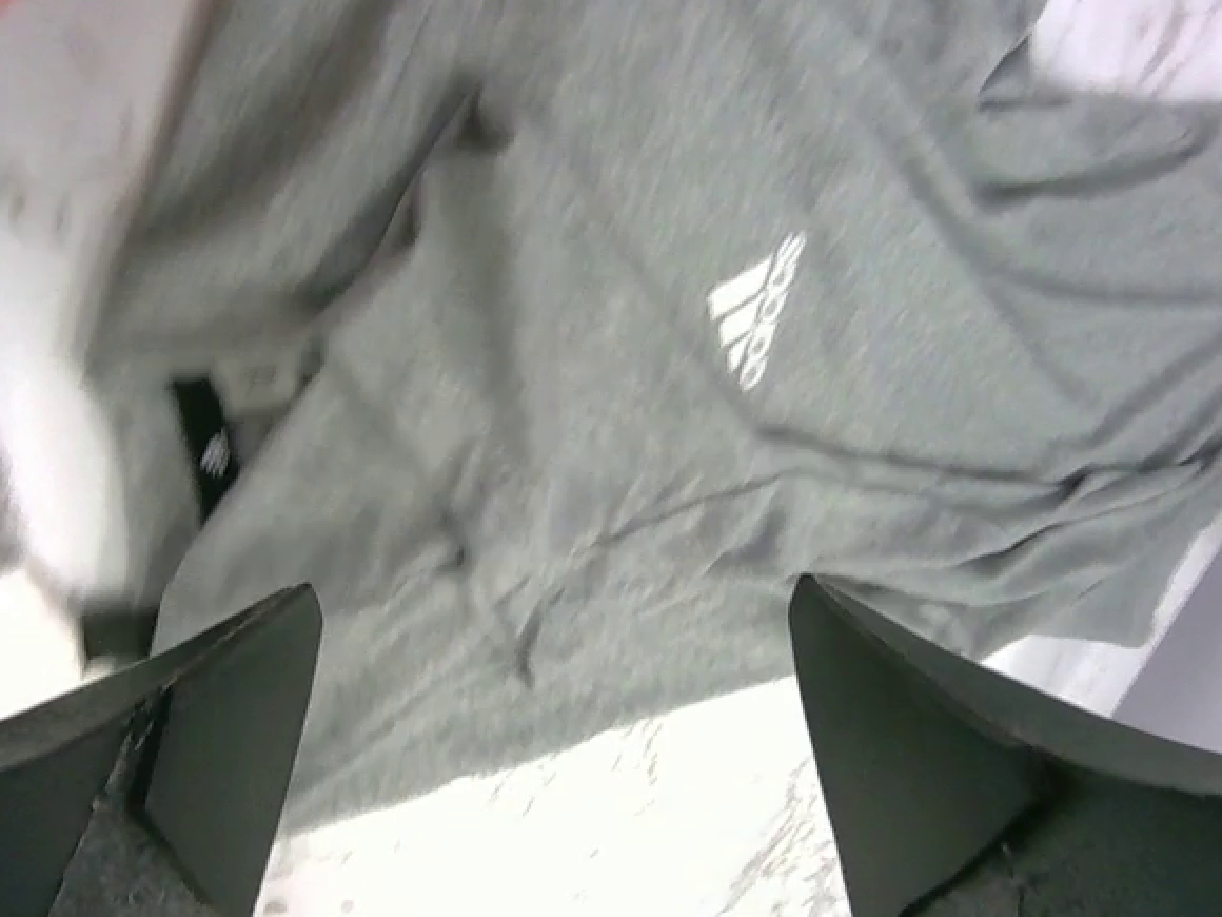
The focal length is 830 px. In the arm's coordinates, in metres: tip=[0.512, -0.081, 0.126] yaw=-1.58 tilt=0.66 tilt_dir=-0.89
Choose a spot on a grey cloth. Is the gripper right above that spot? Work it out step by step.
Grey cloth: at (479, 197)
Going straight down, the gripper lands at: (362, 413)
Offset right in the image ≈ 0.038 m
Offset up in the image ≈ 0.054 m
Image right, in the arm's axes = (cos(yaw), sin(yaw)) = (cos(-1.58), sin(-1.58)) = (-0.009, -1.000)
Image up, in the arm's axes = (-sin(yaw), cos(yaw)) = (1.000, -0.009)
Move = offset right × image right + offset up × image up = 0.038 × (-0.009, -1.000) + 0.054 × (1.000, -0.009) = (0.054, -0.038) m
Target = tip + move = (0.512, -0.081) + (0.054, -0.038) = (0.566, -0.119) m
Distance to move = √(0.054² + (-0.038)²) = 0.066 m
Lined up (within 0.02 m)? 0.066 ≥ 0.02, so no
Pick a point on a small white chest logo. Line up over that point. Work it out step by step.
Small white chest logo: at (746, 306)
Going straight down, the gripper lands at: (362, 413)
Offset right in the image ≈ 0.139 m
Offset up in the image ≈ 0.010 m
Image right, in the arm's axes = (cos(yaw), sin(yaw)) = (cos(-1.58), sin(-1.58)) = (-0.009, -1.000)
Image up, in the arm's axes = (-sin(yaw), cos(yaw)) = (1.000, -0.009)
Move = offset right × image right + offset up × image up = 0.139 × (-0.009, -1.000) + 0.010 × (1.000, -0.009) = (0.009, -0.139) m
Target = tip + move = (0.512, -0.081) + (0.009, -0.139) = (0.521, -0.220) m
Distance to move = √(0.009² + (-0.139)²) = 0.139 m
Lined up to begin with (within 0.02 m)? 0.139 ≥ 0.02, so no
